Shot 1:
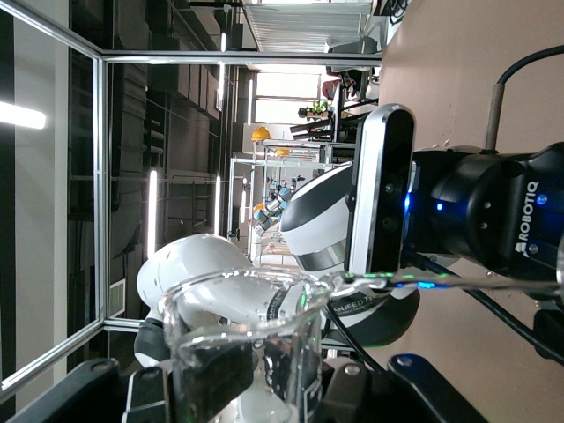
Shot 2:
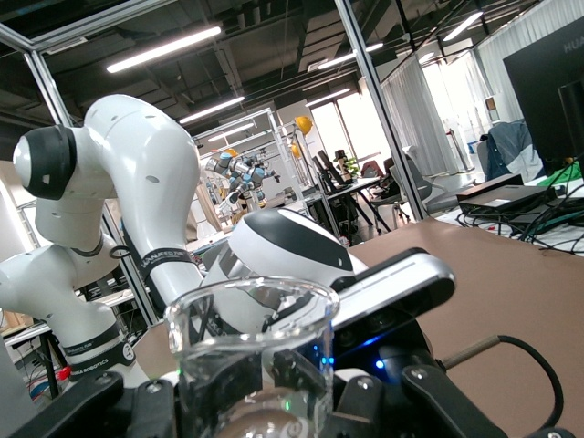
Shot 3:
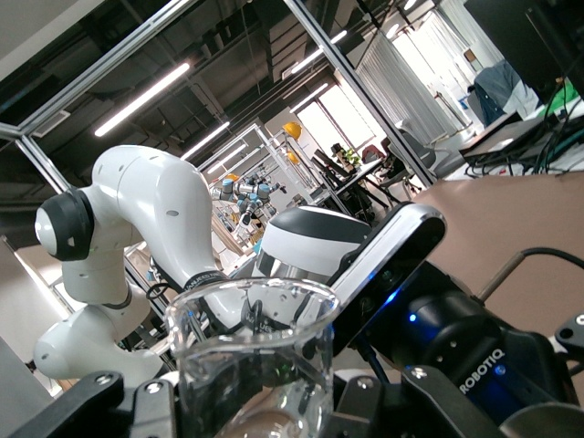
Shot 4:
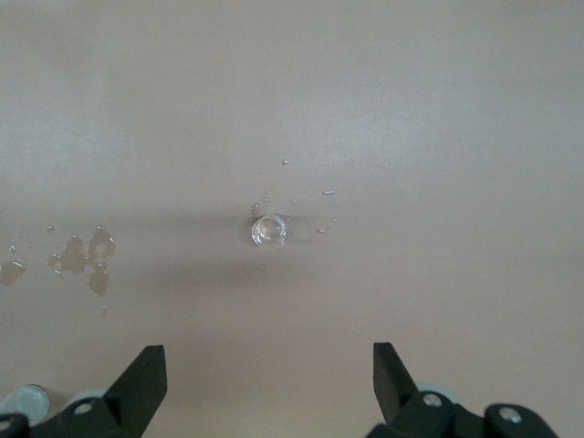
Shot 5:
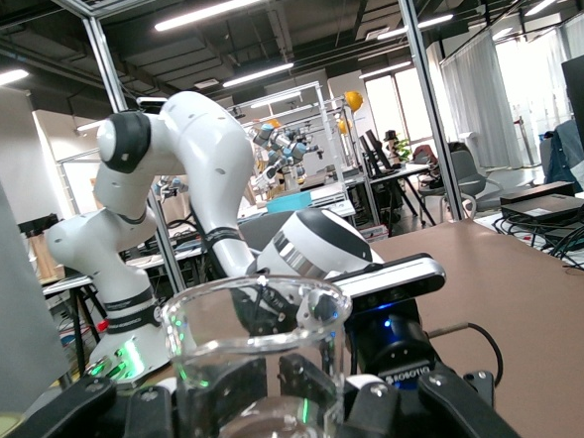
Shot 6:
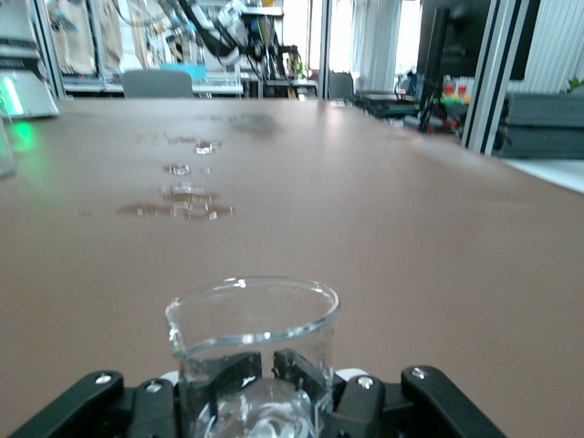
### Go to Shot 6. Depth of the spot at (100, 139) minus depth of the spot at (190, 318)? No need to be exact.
19 inches

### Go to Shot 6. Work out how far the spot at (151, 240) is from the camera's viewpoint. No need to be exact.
12 inches

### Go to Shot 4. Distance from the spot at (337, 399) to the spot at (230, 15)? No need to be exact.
27 inches

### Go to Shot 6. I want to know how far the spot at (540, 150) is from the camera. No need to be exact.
27 inches

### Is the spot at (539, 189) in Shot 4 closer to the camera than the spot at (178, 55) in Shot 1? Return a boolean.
true

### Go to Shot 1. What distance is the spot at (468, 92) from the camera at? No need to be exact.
23 inches

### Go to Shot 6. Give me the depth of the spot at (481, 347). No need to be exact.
8 inches

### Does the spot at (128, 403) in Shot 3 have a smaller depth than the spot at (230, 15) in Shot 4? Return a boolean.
true

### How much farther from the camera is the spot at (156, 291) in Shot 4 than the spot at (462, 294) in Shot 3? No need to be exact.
16 inches

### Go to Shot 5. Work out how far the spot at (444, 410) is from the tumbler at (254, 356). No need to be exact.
2 inches

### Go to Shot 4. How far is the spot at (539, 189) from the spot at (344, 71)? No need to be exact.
15 inches

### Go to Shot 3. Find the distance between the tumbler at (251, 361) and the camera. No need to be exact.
4 inches

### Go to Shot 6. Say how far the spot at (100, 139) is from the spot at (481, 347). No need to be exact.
30 inches

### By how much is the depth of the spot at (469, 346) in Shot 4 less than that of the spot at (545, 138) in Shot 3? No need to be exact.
12 inches

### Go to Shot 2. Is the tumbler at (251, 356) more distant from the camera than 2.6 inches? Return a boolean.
true

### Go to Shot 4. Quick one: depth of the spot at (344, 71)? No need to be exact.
22 inches

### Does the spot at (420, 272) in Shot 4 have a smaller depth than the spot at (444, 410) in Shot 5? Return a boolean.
false

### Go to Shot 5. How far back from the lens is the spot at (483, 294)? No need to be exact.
32 inches

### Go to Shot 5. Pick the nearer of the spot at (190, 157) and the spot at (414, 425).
the spot at (414, 425)

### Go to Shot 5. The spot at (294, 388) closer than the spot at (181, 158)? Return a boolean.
true

